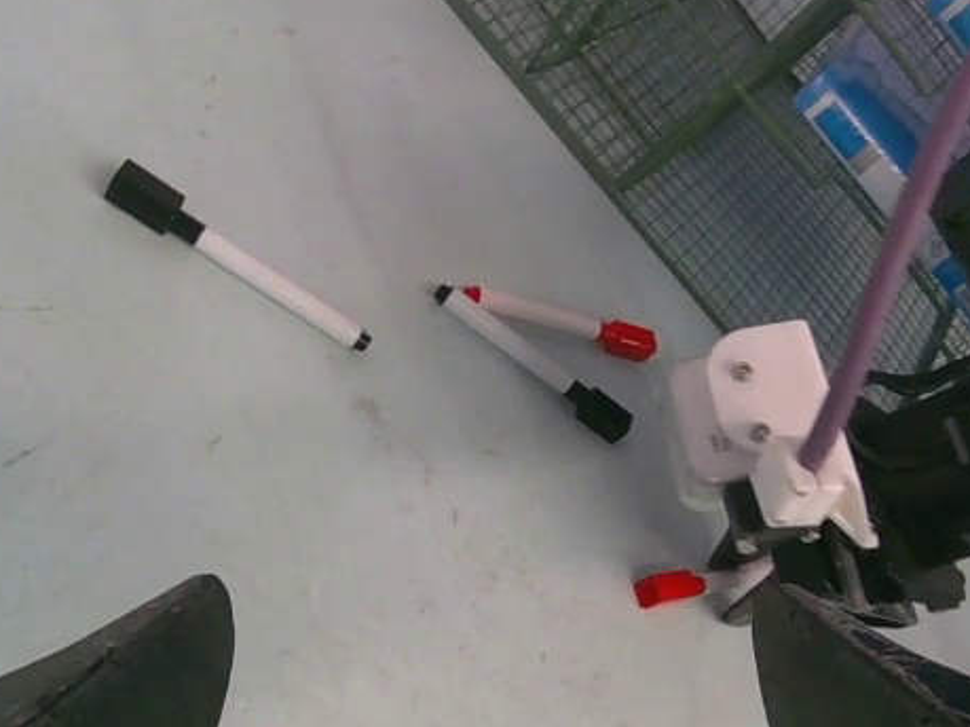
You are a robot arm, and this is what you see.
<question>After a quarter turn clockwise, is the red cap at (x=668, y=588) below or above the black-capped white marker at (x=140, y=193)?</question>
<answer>Below</answer>
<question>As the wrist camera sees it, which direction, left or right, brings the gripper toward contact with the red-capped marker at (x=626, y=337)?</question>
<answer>Right</answer>
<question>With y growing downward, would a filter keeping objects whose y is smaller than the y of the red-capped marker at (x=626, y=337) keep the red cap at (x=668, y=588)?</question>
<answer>No</answer>
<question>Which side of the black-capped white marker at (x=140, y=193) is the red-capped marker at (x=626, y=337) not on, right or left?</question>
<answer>Left</answer>
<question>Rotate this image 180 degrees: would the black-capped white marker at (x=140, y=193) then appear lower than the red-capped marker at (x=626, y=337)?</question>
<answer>Yes</answer>
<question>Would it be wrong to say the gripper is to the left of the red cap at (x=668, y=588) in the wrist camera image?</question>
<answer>No</answer>
